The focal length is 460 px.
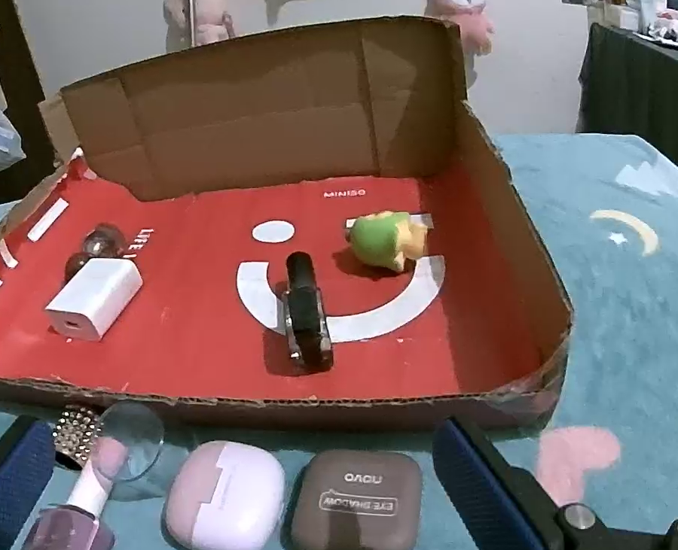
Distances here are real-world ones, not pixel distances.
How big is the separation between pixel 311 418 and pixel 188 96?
0.989ft

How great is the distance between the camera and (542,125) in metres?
1.346

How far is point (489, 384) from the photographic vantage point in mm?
212

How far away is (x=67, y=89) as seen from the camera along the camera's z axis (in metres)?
0.356

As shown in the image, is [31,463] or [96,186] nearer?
[31,463]

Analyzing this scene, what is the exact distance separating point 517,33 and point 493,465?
1.424m

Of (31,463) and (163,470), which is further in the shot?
(163,470)

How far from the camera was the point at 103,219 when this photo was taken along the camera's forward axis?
381mm

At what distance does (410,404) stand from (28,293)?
291 millimetres

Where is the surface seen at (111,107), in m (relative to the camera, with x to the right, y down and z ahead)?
(-0.202, -0.158, 0.367)

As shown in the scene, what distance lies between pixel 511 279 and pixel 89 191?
0.374 metres

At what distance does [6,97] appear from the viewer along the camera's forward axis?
1123mm

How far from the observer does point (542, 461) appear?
0.183 m

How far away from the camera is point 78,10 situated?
1.151m

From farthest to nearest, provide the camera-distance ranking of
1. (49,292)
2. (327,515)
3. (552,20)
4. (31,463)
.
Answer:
(552,20)
(49,292)
(327,515)
(31,463)

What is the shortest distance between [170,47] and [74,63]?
1.223 feet

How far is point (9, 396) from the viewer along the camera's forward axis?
0.214 m

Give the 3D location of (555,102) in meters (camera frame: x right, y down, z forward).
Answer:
(0.716, -0.538, 1.294)

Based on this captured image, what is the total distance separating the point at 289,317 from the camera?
8.81 inches

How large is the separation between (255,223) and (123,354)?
0.507 ft

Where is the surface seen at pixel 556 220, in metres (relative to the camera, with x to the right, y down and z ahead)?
(0.175, -0.043, 0.337)

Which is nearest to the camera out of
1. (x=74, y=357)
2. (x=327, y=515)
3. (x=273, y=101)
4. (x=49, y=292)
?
(x=327, y=515)

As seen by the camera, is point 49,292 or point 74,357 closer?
point 74,357
